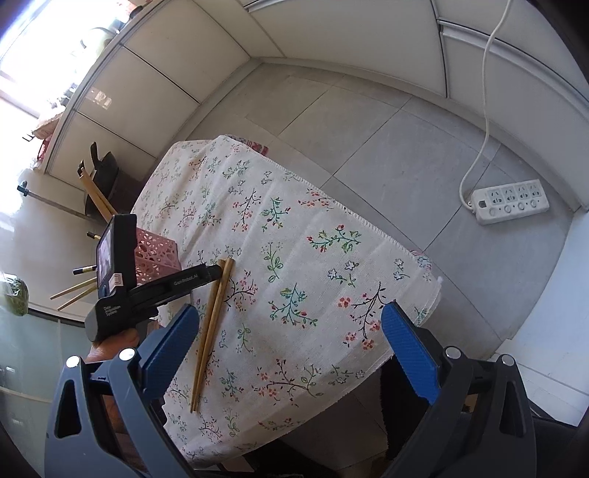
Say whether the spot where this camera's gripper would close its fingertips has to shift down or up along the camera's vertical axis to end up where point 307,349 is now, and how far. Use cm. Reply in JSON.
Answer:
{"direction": "down", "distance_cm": 6.6}

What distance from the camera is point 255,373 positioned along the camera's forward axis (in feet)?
0.725

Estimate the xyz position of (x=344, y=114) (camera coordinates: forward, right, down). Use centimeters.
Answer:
(61.3, 16.6, -40.2)

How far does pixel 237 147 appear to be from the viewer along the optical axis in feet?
1.177

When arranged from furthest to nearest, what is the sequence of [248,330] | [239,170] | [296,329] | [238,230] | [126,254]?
[239,170] > [238,230] > [248,330] > [296,329] > [126,254]

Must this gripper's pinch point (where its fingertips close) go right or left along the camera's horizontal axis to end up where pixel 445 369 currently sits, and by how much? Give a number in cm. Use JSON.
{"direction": "right", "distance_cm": 5.3}

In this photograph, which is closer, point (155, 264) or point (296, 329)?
point (296, 329)

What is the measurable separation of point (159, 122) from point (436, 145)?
1.285 m

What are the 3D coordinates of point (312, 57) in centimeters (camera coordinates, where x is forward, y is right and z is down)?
(64.4, 8.3, -70.8)

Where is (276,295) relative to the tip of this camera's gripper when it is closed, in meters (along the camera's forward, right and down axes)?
(0.109, -0.016, 0.020)

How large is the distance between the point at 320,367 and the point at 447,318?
0.318 meters

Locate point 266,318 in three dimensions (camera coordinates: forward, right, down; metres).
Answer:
(0.235, -0.026, 0.082)

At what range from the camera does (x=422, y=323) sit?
162 mm

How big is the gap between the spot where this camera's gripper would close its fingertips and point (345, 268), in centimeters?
9.4

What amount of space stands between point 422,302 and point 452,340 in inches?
11.43

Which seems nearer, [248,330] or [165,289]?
[165,289]

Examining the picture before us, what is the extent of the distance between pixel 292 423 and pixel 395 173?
527 mm

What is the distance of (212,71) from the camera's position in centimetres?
92.9

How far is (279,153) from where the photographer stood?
69.7 cm

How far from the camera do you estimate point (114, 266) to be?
155 mm

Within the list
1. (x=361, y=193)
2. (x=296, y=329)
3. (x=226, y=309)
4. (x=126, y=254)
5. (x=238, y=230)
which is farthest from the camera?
(x=361, y=193)

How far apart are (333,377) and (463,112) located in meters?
0.633

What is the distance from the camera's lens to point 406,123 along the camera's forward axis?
0.494 m

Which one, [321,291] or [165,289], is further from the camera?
[321,291]

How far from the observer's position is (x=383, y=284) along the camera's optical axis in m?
0.185

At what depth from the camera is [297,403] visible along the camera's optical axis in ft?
0.617

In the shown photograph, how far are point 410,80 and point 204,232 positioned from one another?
0.611 metres
